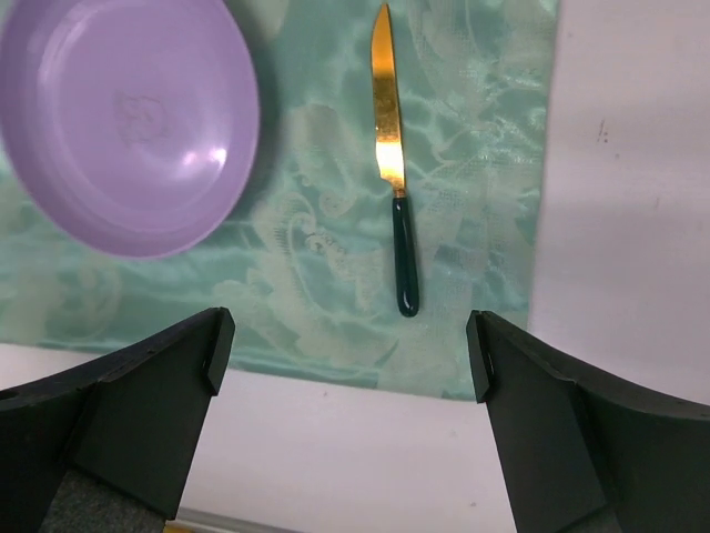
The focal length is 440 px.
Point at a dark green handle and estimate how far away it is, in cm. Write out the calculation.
Position in the image: (405, 254)
Edges: (401, 197), (409, 315)
Size in pixels = sqrt((409 - 401)^2 + (315 - 197)^2) = 118 px
True size ≈ 7.9 cm
Distance = focal length * true size / size in pixels = 440 * 7.9 / 118 = 29.5 cm
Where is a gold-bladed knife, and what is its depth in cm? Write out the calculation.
Position in the image: (388, 149)
Edges: (376, 21), (408, 316)
Size in pixels = sqrt((408 - 376)^2 + (316 - 21)^2) = 297 px
True size ≈ 18.6 cm
Distance = focal length * true size / size in pixels = 440 * 18.6 / 297 = 27.6 cm
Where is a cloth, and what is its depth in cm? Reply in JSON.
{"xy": [300, 265], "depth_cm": 30.9}
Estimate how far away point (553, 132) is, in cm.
26.0
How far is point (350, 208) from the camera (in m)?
0.291
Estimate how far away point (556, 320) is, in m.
0.285
